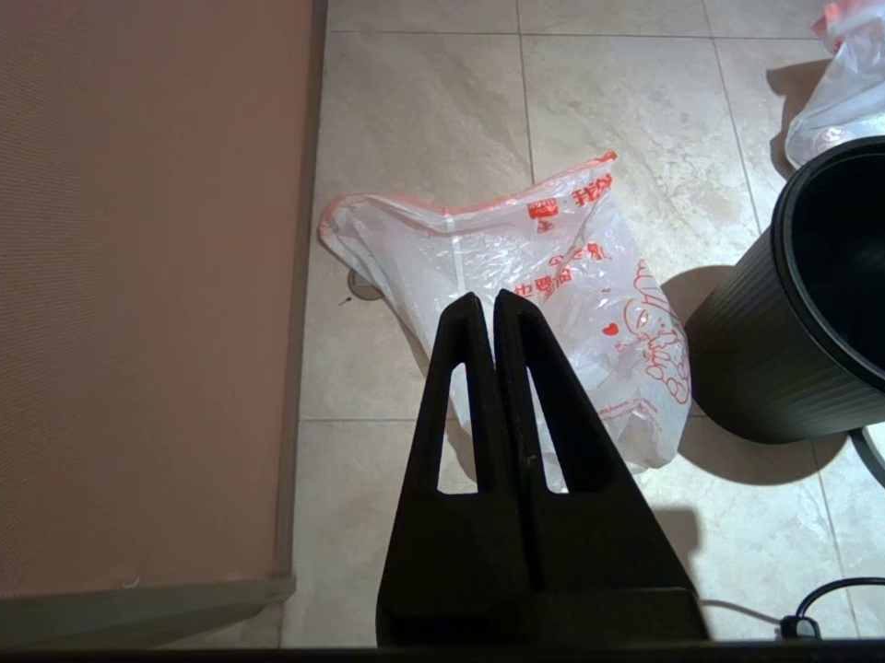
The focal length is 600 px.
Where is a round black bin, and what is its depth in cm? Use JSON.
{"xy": [858, 325], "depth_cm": 68.5}
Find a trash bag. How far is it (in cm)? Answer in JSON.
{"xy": [542, 245], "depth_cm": 75.7}
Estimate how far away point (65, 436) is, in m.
0.262
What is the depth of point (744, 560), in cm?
65.9
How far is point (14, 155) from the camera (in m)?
0.234
